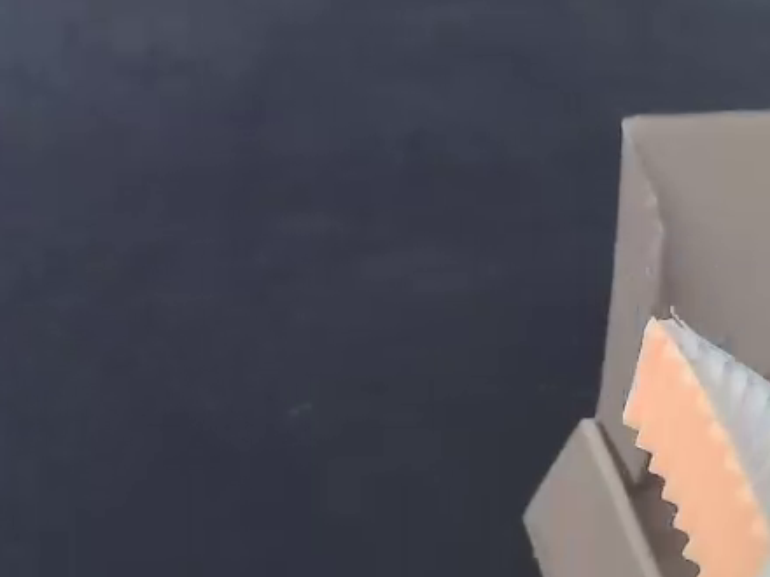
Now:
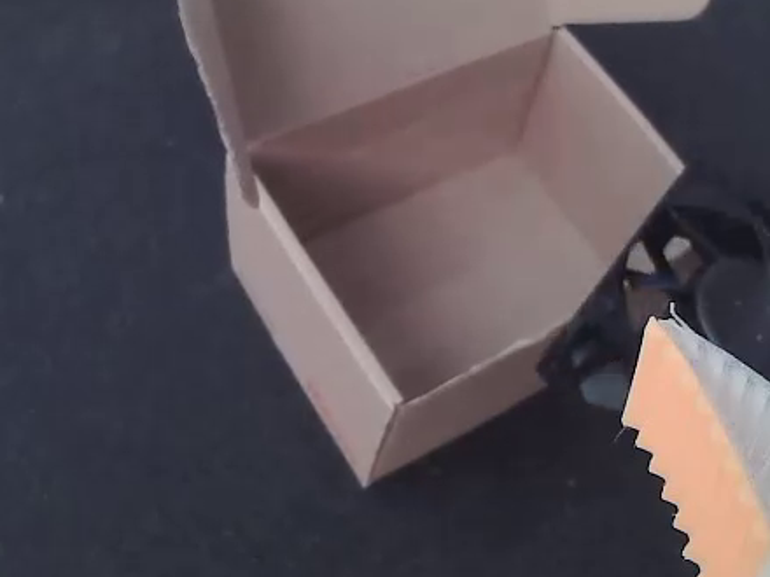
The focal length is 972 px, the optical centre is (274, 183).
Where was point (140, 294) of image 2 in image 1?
[441, 546]
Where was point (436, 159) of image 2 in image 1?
hidden
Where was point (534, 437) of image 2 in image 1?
out of view
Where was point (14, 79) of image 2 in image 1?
[340, 304]
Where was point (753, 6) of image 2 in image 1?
out of view
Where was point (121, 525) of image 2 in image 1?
out of view
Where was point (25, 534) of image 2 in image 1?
out of view
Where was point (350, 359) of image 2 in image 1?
out of view
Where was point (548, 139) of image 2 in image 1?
out of view
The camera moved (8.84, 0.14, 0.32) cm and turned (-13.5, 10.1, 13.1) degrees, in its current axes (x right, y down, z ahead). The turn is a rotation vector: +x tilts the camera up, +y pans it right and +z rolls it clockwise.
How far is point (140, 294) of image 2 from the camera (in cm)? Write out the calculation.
Same point in image 1: (441, 546)
Lens distortion: too large to triangulate
Estimated depth ≈ 44.7 cm
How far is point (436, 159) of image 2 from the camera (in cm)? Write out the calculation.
Same point in image 1: hidden, so can't triangulate
Estimated depth ≈ 47.1 cm
